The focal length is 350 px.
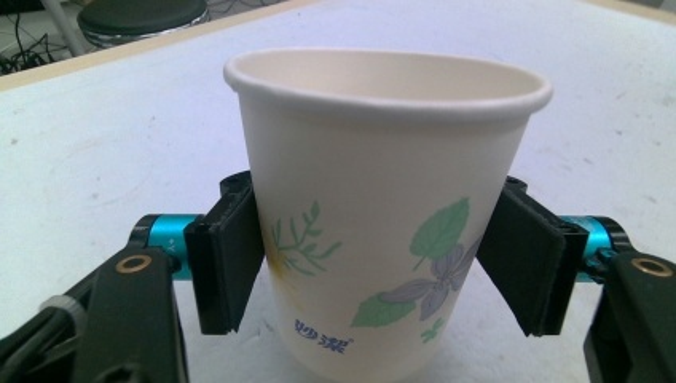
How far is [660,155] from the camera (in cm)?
19.2

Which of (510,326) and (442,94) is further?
(510,326)

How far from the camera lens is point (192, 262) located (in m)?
0.072

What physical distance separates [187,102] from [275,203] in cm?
17.8

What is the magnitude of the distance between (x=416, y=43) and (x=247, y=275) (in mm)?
260

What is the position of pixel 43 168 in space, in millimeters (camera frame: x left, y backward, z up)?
(150, -175, 12)

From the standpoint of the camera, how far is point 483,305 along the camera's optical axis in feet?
0.424

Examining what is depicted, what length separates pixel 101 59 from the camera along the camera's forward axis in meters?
0.257

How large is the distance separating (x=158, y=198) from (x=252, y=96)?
0.124 m

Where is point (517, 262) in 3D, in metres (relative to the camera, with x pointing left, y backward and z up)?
(-0.041, -0.079, -0.016)

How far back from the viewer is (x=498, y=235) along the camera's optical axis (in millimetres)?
86

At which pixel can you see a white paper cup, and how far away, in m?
[383, 198], 0.060 m

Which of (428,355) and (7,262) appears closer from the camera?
(428,355)

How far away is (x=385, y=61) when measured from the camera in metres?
0.097

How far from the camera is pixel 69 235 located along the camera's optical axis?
14.8 centimetres

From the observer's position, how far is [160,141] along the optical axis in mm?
192

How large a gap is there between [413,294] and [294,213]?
1.25 inches
